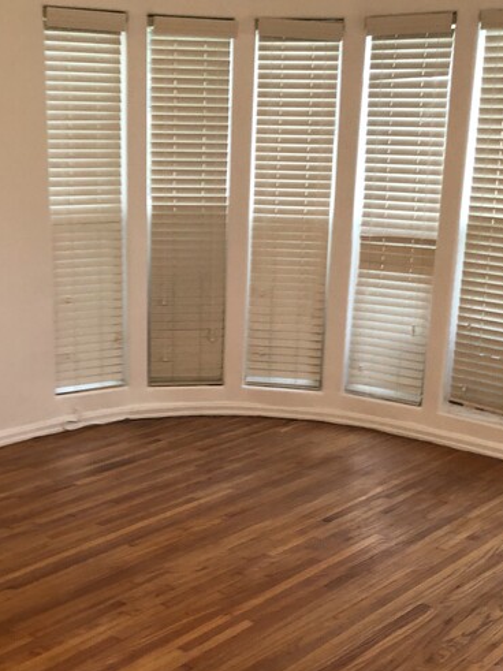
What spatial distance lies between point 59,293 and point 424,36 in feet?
7.30

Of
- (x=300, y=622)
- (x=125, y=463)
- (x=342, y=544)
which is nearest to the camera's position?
(x=300, y=622)

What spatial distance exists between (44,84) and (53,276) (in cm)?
94

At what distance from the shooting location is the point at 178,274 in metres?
5.32

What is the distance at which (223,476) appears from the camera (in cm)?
452

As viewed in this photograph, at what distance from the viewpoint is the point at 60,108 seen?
4860 mm

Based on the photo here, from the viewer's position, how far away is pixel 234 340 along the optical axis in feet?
17.9

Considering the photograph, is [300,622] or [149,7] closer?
[300,622]

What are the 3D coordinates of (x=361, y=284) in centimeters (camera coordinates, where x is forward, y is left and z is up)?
(530, -59, 27)

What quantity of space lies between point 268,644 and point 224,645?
5.5 inches

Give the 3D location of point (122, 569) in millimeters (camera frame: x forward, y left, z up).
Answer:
(3486, 477, -863)

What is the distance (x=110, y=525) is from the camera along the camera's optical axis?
390 centimetres

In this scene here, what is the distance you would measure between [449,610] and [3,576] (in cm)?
158

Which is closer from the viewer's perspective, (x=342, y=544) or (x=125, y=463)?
(x=342, y=544)

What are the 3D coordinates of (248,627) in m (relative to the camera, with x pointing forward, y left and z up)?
(3.09, 0.01, -0.96)

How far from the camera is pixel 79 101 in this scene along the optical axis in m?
4.92

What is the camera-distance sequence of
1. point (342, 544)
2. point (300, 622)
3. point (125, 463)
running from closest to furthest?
point (300, 622) → point (342, 544) → point (125, 463)

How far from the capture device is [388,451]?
4.97 m

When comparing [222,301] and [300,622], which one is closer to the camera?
[300,622]

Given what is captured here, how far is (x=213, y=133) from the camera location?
5240mm

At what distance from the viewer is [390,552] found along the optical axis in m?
3.73

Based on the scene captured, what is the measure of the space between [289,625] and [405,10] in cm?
320

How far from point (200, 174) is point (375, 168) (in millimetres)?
926
